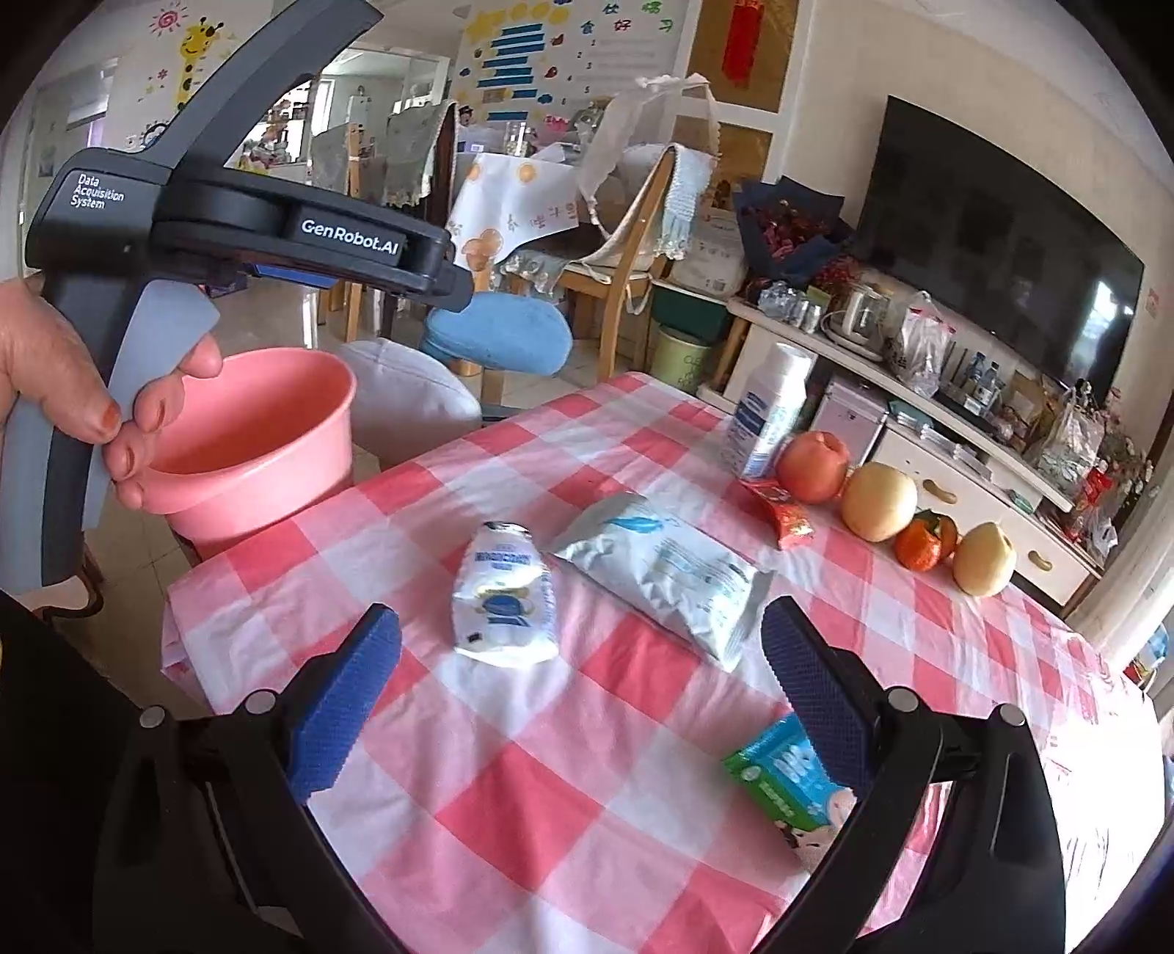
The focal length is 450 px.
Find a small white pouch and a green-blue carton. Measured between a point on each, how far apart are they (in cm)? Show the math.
Small white pouch: at (503, 593), depth ≈ 24.8 cm
Green-blue carton: at (795, 785), depth ≈ 16.3 cm
Gap in the image plane ≈ 17.1 cm
Depth gap = 24.8 − 16.3 = 8.5 cm
Total distance = √(gap in the image plane² + depth gap²) = √(17.1² + 8.5²) = 19.1 cm
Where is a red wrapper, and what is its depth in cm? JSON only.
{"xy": [784, 517], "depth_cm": 35.9}
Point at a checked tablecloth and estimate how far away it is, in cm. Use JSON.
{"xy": [587, 770], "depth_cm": 18.4}
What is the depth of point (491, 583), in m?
0.247
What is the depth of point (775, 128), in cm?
118.6
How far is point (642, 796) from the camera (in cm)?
17.6
